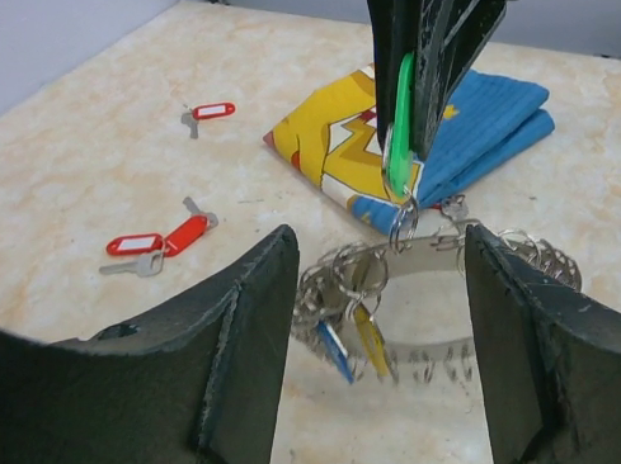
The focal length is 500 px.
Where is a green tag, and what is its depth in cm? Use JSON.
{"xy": [399, 167], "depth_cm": 15.9}
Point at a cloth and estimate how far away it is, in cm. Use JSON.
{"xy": [494, 117], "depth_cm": 48.5}
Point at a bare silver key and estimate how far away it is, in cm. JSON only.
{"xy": [147, 265], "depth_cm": 41.1}
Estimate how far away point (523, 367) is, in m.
0.088
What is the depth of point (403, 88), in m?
0.157
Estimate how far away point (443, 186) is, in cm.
43.8
